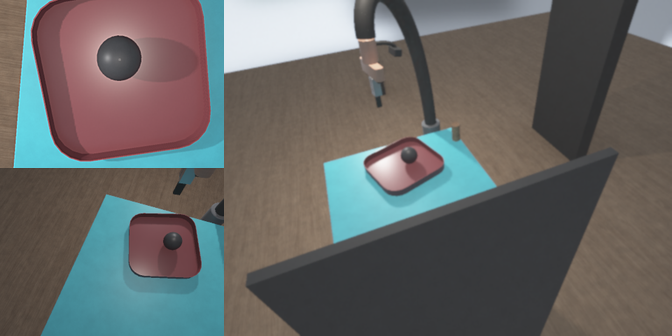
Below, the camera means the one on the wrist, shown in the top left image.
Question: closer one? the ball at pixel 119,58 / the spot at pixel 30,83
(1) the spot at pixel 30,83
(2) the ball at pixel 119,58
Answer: 2

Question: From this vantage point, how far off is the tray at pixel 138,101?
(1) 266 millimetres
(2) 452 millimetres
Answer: 2

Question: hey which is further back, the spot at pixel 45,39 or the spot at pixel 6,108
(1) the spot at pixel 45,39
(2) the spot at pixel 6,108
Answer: 2

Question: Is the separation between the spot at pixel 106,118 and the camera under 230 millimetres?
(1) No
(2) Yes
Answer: 1

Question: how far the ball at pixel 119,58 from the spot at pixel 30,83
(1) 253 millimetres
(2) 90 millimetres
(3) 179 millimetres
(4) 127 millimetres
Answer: 3

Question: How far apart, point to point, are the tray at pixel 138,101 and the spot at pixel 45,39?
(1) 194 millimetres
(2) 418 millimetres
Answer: 1

